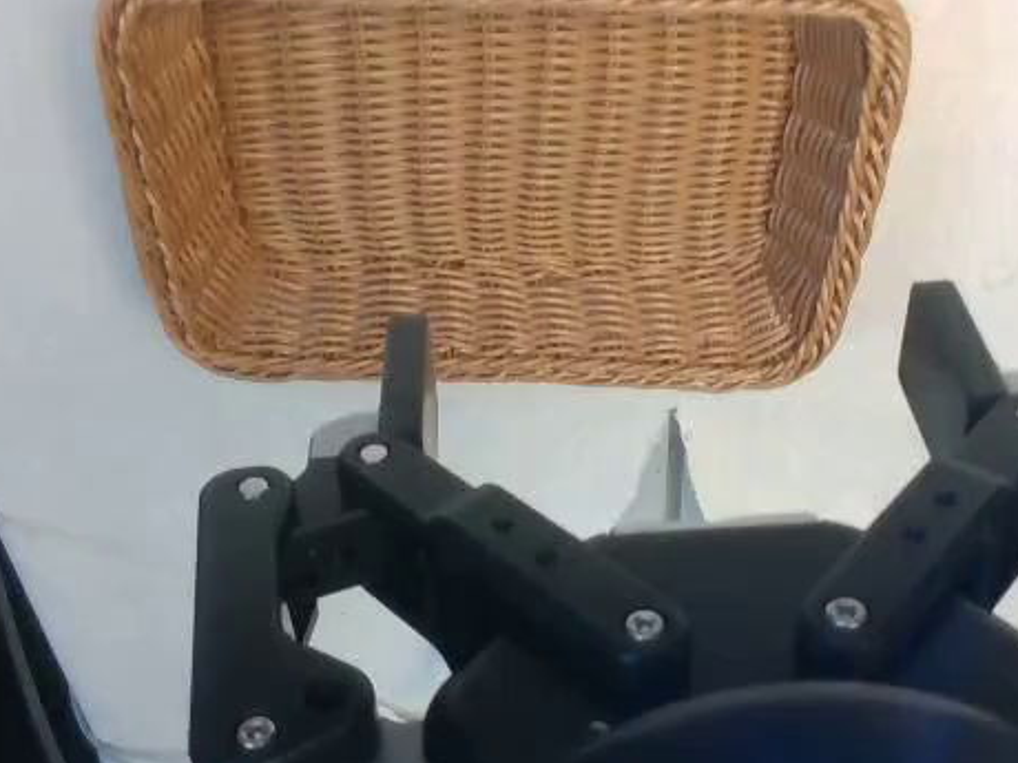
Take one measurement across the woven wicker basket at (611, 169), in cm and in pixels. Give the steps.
Physical size ≈ 29.9 cm
Opposite edges: (123, 161), (882, 180)
Size in the image = √((882 - 123)² + (180 - 161)²) = 759 px
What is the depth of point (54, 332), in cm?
66.2
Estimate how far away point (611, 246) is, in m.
0.620
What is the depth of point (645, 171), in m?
0.590
